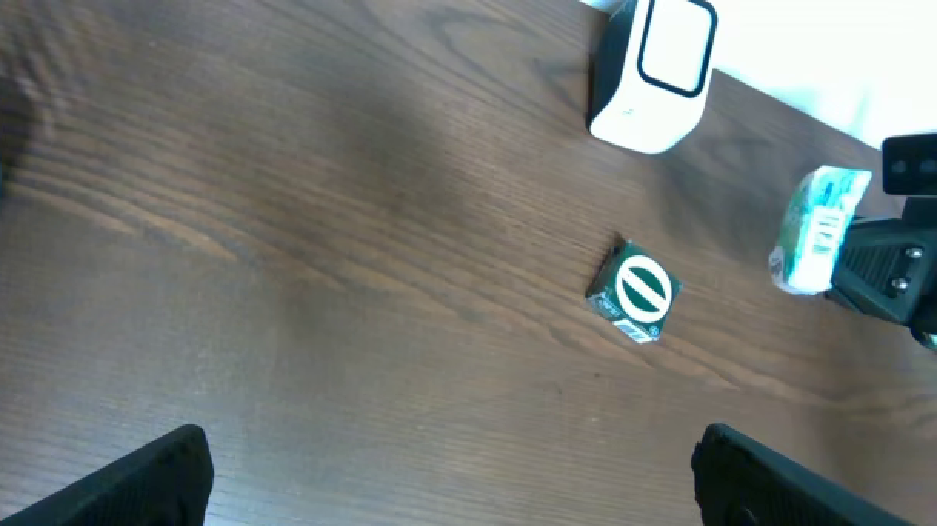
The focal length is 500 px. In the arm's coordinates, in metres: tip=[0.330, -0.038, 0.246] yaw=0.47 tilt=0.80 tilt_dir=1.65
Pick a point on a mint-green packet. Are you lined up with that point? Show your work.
Mint-green packet: at (830, 193)
Going straight down, the gripper lands at: (302, 425)
Offset right in the picture ≈ 0.268 m
Offset up in the picture ≈ 0.135 m
Picture right, in the arm's axes = (cos(yaw), sin(yaw)) = (cos(0.47), sin(0.47)) = (0.892, 0.453)
Picture up, in the arm's axes = (-sin(yaw), cos(yaw)) = (-0.453, 0.892)
Move = offset right × picture right + offset up × picture up = 0.268 × (0.892, 0.453) + 0.135 × (-0.453, 0.892) = (0.178, 0.242) m
Goal = tip + move = (0.330, -0.038) + (0.178, 0.242) = (0.508, 0.204) m
Distance to move = √(0.178² + 0.242²) = 0.300 m
Lined up (within 0.02 m)? 0.300 ≥ 0.02, so no
